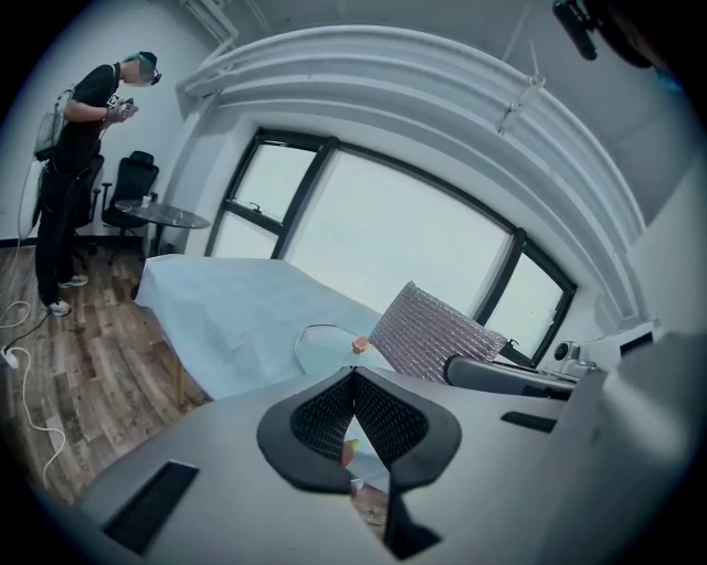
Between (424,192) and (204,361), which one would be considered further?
(424,192)

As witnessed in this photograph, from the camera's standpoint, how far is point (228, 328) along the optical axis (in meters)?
0.302

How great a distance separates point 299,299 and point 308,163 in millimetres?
1306

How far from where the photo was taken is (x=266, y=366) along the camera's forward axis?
27.6 cm

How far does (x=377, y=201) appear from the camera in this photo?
1.212m

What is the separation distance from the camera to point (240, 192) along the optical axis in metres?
1.460

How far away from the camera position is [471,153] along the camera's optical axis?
73.5 centimetres

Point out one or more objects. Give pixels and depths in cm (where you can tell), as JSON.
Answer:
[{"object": "lid", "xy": [323, 344], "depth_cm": 43.5}, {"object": "person", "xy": [77, 166]}]

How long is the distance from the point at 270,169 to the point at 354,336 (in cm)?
173.6

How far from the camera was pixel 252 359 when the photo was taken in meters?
0.277

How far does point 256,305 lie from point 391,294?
39.69 inches

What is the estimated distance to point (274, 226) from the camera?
135.4 cm

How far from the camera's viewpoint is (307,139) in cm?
119.6

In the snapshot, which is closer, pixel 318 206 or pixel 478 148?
pixel 478 148

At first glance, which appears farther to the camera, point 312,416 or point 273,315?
point 273,315

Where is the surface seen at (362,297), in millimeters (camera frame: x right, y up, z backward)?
(86, -101, -1318)

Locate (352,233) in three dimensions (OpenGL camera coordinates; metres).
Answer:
(0.007, 0.404, -1.278)

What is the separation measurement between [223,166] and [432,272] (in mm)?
2150
